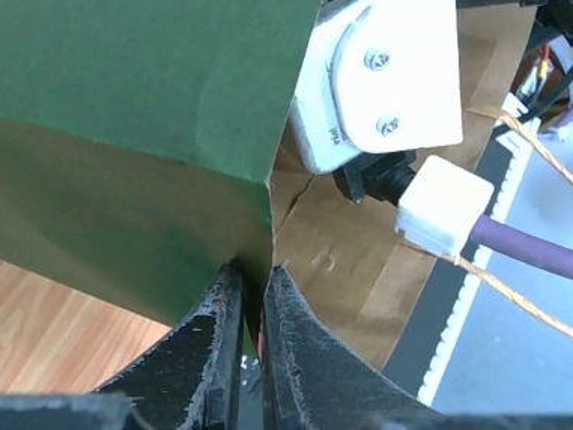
When you look at this photo, can you tell me which of the two, the spot at (78, 265) or the spot at (548, 128), is positioned farther away from the camera that took it?
Answer:
The spot at (548, 128)
How far is the spot at (44, 382) away from the spot at (477, 391)? Round it.
Answer:
11 inches
Which is closer to the camera if you compare the spot at (6, 286) and the spot at (477, 391)?
Answer:
The spot at (6, 286)
Measure how far the spot at (548, 128) and the spot at (6, 286) are from each other. Round it.
Answer:
17 inches
From this vantage point, how far off is the spot at (44, 382)? Round it.
Answer:
13 inches
how far away is the spot at (527, 345) from the camera in this shot
Round it.
Answer:
19 inches
